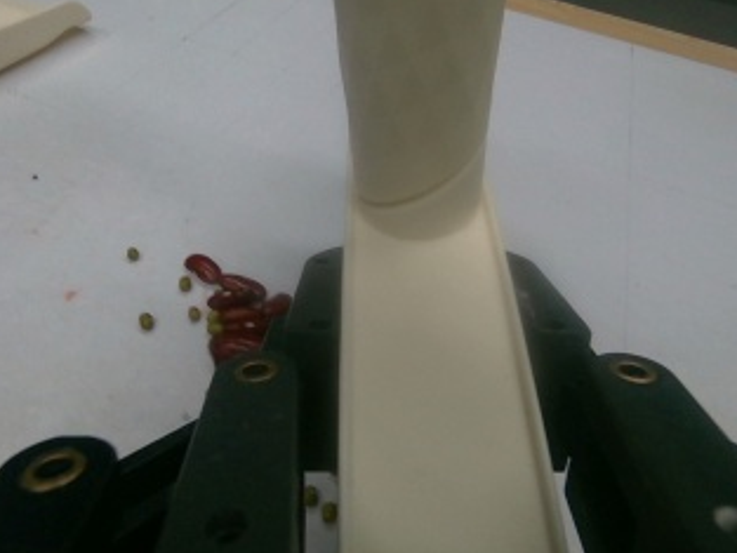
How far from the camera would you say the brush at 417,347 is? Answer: The brush at 417,347 sits about 8.0 centimeters away.
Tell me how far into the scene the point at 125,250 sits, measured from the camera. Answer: The depth is 17.9 centimeters.
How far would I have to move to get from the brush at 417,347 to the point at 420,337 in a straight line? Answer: Just about 0.2 centimeters.
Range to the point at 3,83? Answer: 23.2 centimeters.
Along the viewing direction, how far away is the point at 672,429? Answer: About 6.0 centimeters.
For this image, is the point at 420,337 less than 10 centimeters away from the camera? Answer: Yes
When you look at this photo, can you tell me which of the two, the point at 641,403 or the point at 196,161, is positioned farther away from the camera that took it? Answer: The point at 196,161 is further.
